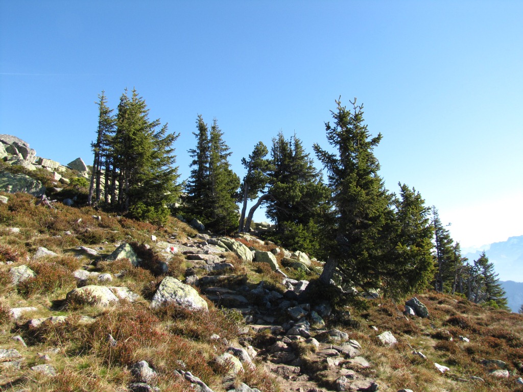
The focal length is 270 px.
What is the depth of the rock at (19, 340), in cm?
574.2
